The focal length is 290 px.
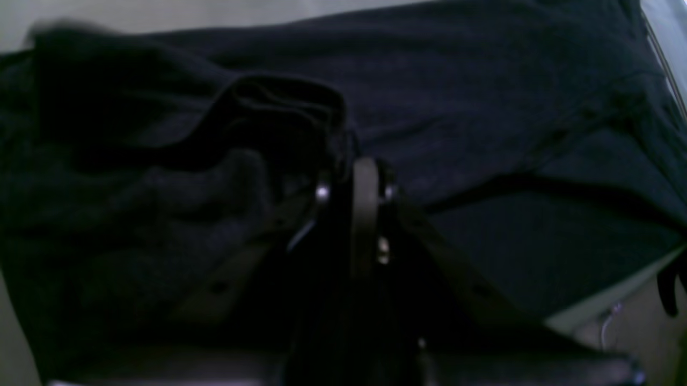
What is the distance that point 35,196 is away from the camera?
12.6cm

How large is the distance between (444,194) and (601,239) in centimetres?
12.4

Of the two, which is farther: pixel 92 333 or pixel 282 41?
pixel 282 41

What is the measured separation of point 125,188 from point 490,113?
0.222 meters

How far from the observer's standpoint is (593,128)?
22.2cm

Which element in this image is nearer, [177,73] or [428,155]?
[177,73]

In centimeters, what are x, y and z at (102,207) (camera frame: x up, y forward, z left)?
(-0.5, 12.8, 10.9)

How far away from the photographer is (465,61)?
0.696ft

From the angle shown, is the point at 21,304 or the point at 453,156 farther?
the point at 453,156

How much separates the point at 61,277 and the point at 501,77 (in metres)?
0.282

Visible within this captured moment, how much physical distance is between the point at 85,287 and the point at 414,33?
23.5 cm

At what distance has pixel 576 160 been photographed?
211 mm

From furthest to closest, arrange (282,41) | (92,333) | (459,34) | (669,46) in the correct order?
(669,46)
(459,34)
(282,41)
(92,333)

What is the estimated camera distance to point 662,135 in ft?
0.777

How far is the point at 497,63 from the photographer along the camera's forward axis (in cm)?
21.8

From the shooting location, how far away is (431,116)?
19.4cm

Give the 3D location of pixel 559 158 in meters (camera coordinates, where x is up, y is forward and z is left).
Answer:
(0.027, 0.208, -0.151)

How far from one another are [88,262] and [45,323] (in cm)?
2.7

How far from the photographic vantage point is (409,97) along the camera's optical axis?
0.637 feet

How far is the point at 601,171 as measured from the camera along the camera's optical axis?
0.214m

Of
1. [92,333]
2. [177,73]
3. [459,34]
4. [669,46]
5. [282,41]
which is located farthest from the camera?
[669,46]

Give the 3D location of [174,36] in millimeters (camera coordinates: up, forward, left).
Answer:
(91, 165, 100)

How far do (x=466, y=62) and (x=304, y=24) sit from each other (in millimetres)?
118
